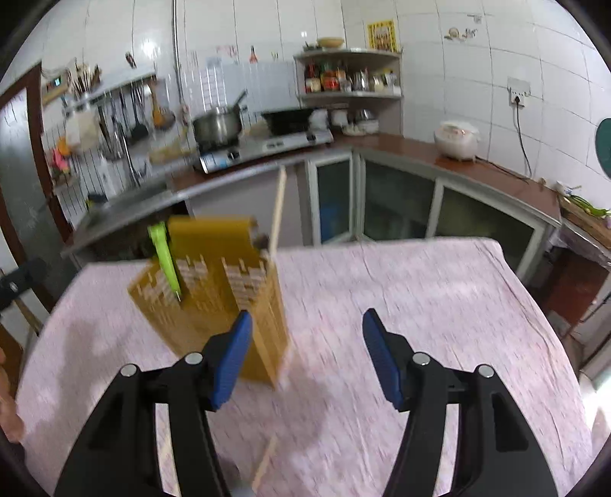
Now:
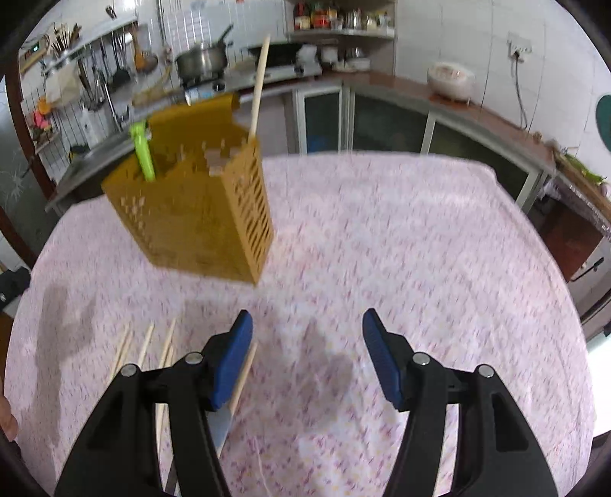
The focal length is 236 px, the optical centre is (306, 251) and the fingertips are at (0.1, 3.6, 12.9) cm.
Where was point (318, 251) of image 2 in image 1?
[331, 357]
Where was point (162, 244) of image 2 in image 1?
[184, 339]
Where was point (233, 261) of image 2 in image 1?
[252, 367]
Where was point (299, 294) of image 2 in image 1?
[313, 398]
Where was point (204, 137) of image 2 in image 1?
[223, 252]
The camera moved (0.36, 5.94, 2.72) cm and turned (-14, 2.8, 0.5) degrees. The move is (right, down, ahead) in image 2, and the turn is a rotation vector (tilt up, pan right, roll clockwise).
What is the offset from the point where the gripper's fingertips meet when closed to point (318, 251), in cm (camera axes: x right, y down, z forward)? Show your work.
In image 1: (331, 357)
Lens distortion: too large to triangulate
Depth by eye ≈ 25.8 cm
Right of the camera = (x − centre x) × depth ÷ focal length = (318 − 306) × 25.8 ÷ 236 = 1.3 cm
Down from the camera = (y − centre y) × depth ÷ focal length = (251 − 251) × 25.8 ÷ 236 = 0.0 cm
From the fingertips = (right, down, depth) − fingertips = (1.3, 0.0, 25.8) − (0.1, 3.6, 12.9) = (1.2, -3.6, 12.9) cm
Is that point where the fingertips would close? no
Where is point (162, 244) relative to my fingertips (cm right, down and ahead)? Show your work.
In image 1: (184, 339)
Lens distortion: too large to triangulate
Depth by eye ≈ 21.0 cm
Right of the camera ≈ -14.8 cm
Down from the camera ≈ -0.7 cm
From the fingertips = (right, down, depth) − fingertips = (-14.8, -0.7, 21.0) − (0.1, 3.6, 12.9) = (-14.9, -4.3, 8.1) cm
Is that point where the fingertips would close? no
